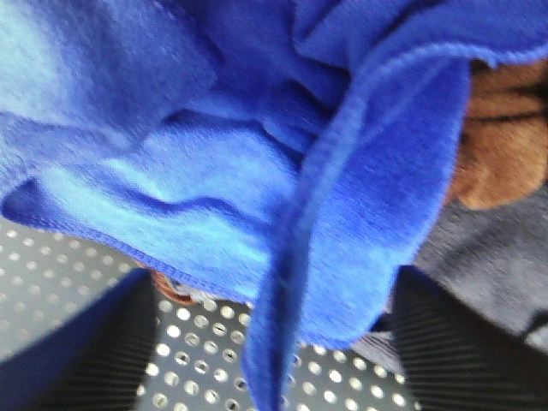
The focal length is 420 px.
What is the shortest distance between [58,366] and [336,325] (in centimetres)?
11.2

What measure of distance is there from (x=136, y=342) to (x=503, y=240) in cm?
12.4

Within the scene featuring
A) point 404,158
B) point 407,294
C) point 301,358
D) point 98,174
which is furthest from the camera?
point 301,358

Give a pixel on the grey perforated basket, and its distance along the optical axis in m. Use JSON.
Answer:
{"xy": [198, 360], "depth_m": 0.208}

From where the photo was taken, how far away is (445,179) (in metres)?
0.131

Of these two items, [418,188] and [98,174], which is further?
[98,174]

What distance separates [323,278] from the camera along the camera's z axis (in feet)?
0.502

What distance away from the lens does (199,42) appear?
0.125m

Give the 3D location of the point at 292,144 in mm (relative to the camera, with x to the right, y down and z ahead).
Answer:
(8, -16, 159)

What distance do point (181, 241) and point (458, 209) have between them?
114 millimetres

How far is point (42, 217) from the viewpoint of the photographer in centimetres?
19.8

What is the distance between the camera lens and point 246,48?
0.148 meters

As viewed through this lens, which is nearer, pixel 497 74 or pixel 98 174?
pixel 497 74

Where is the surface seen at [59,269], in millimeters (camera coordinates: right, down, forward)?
(-114, 44, 229)

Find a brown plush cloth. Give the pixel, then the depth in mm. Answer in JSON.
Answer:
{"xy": [501, 145], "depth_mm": 136}

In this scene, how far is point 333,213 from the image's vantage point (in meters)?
0.138

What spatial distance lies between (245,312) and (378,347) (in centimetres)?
7.2

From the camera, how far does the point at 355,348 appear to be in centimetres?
20.2

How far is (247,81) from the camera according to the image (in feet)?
0.502

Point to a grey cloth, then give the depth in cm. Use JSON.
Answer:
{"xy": [479, 258], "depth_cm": 15.3}

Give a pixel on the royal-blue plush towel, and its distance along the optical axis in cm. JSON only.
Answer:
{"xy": [258, 171], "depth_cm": 16.5}
